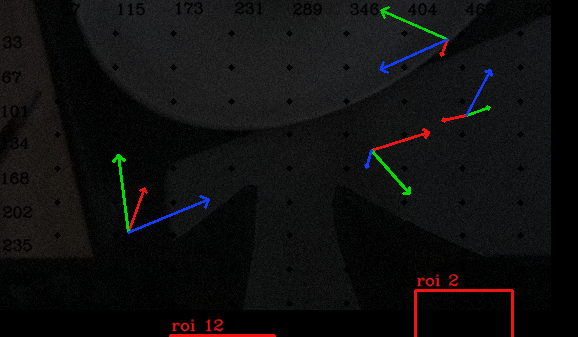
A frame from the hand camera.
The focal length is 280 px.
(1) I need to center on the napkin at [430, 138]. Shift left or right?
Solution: Right.
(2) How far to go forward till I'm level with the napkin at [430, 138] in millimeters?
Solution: 28mm.
